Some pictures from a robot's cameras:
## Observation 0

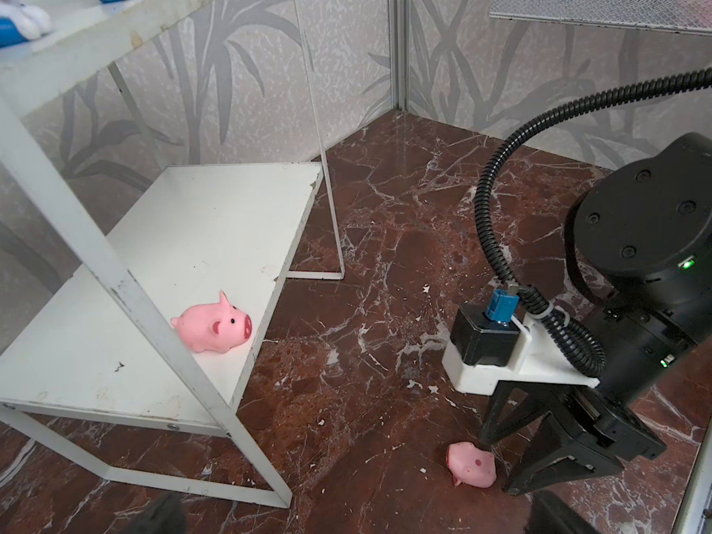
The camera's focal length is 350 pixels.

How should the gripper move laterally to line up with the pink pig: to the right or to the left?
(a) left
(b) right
(a) left
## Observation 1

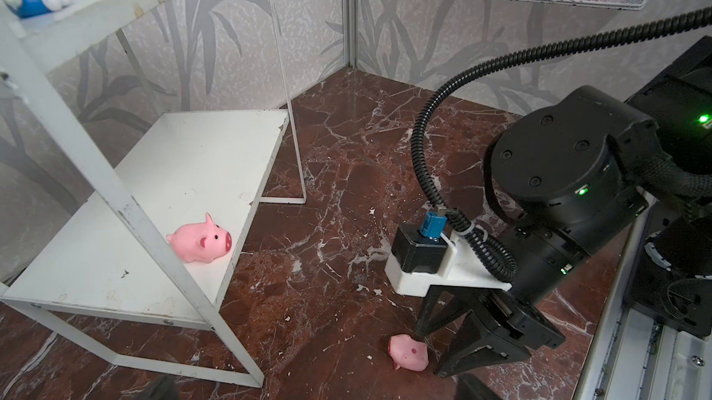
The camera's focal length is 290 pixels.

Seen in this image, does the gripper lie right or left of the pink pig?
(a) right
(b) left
(a) right
